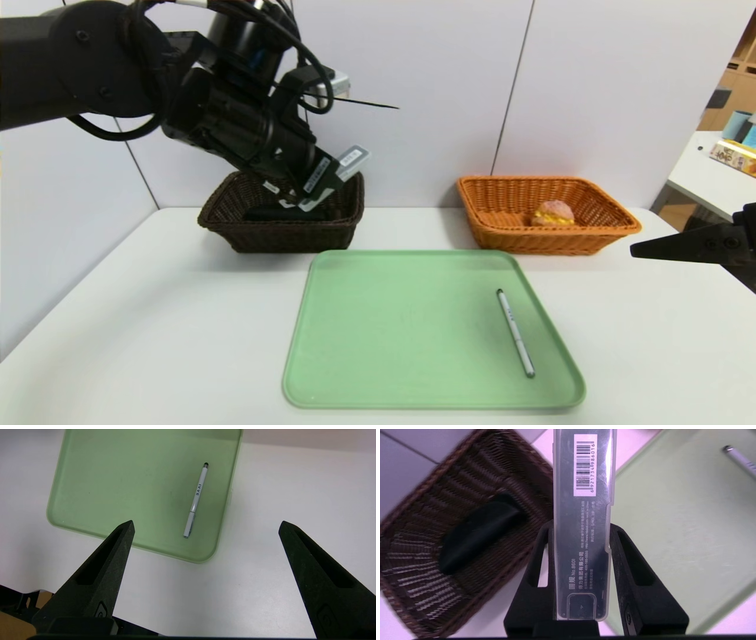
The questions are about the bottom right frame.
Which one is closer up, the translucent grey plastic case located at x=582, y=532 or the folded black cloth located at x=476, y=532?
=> The translucent grey plastic case, it seems.
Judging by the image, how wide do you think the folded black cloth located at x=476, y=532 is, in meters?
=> Around 0.064 m, I'd say.
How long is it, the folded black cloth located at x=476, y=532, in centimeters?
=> It comes to about 17.4 cm.
